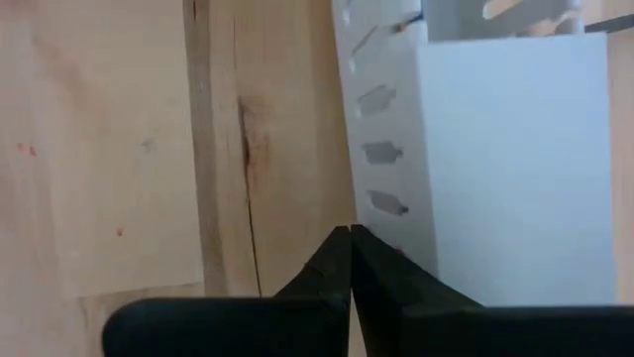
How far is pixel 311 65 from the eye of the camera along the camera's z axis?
0.373 feet

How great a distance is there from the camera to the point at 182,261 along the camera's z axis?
0.334ft

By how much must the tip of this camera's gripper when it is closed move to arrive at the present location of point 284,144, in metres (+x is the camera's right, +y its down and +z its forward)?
(-0.022, -0.031, 0.003)

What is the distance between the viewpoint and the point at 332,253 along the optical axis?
81 mm

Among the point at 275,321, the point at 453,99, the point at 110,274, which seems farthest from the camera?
the point at 110,274

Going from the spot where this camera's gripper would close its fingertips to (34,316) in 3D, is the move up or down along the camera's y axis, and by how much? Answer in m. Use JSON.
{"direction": "down", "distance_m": 0.025}

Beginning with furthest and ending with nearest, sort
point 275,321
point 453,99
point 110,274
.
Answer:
point 110,274
point 453,99
point 275,321

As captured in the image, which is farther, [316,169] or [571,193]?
[316,169]

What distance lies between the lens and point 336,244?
0.285ft

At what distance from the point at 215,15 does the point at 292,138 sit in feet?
0.16

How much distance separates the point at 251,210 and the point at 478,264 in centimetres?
6.9

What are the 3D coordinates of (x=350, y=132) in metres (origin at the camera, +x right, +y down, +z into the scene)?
(0.012, -0.017, 0.115)

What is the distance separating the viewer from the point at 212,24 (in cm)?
10.9

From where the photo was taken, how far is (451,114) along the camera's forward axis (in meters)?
0.08

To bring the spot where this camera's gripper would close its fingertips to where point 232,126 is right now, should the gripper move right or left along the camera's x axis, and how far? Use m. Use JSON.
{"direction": "left", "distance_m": 0.040}

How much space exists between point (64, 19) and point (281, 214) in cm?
9.3

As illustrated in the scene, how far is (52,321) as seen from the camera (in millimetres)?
102

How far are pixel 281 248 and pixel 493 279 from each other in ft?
0.21

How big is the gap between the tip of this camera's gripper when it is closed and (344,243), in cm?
2.1

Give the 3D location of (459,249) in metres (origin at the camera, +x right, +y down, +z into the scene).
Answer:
(0.037, 0.018, 0.083)

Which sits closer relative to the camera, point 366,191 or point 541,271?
point 541,271

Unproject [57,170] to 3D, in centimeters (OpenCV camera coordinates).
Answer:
(-8.1, -0.3, 10.0)

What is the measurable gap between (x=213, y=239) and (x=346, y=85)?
0.07 metres

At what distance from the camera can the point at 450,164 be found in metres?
0.08

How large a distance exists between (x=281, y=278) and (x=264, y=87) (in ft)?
0.21

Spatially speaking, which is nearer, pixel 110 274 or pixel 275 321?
pixel 275 321

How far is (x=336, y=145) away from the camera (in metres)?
0.12
